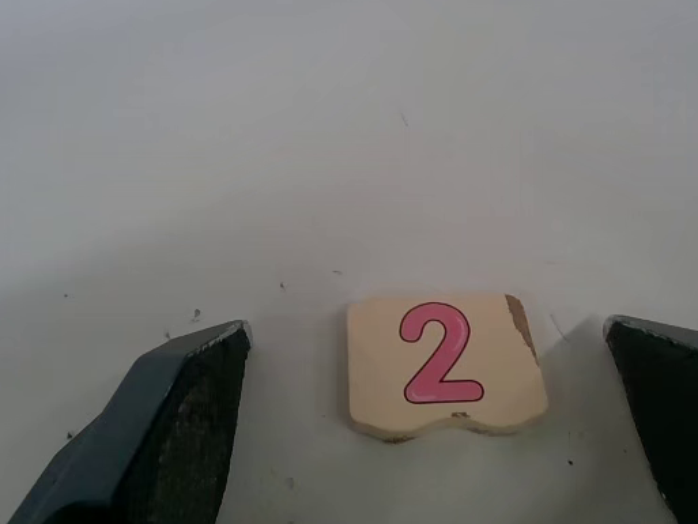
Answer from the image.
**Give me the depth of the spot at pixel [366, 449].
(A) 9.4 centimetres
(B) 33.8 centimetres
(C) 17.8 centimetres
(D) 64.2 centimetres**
(A) 9.4 centimetres

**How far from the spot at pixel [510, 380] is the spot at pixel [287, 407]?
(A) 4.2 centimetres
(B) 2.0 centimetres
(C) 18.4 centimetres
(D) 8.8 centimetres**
(A) 4.2 centimetres

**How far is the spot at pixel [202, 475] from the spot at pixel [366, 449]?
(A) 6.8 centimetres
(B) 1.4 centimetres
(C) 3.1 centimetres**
(C) 3.1 centimetres

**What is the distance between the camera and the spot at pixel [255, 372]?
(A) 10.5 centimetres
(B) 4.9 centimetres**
(A) 10.5 centimetres

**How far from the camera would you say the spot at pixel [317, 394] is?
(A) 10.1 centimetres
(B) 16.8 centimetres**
(A) 10.1 centimetres

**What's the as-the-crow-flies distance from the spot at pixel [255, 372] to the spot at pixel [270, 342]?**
0.7 centimetres

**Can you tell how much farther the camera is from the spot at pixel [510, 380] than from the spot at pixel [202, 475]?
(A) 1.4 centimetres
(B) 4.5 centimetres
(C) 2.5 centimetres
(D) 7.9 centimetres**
(C) 2.5 centimetres

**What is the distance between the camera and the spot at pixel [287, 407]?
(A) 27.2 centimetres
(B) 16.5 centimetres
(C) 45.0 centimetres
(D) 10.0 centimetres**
(D) 10.0 centimetres

